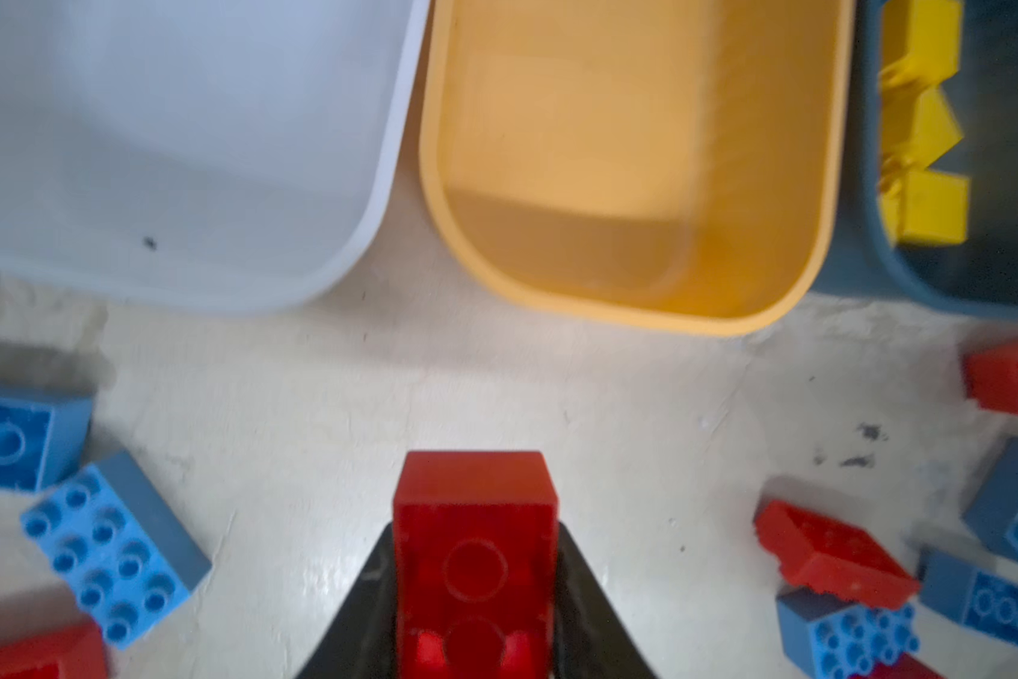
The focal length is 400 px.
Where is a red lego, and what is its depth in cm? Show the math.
Pixel: (473, 507)
Edge pixels: (396, 566), (555, 566)
Size in pixels = 555 - 396 = 159 px
True size ≈ 3.0 cm
Distance from the camera = focal length * true size / size in pixels = 400 * 3.0 / 159 = 7.5 cm
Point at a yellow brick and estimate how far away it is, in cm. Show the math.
Pixel: (919, 123)
Edge pixels: (915, 91), (925, 167)
Size in pixels = sqrt((925 - 915)^2 + (167 - 91)^2) = 77 px
True size ≈ 3.7 cm
Distance from the camera = focal length * true size / size in pixels = 400 * 3.7 / 77 = 19.2 cm
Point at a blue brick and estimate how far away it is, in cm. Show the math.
Pixel: (117, 544)
Edge pixels: (68, 481), (168, 615)
Size in pixels = sqrt((168 - 68)^2 + (615 - 481)^2) = 167 px
True size ≈ 6.3 cm
Distance from the camera = focal length * true size / size in pixels = 400 * 6.3 / 167 = 15.1 cm
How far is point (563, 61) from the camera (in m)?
0.207
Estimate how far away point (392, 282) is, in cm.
19.7
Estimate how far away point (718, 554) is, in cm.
22.1
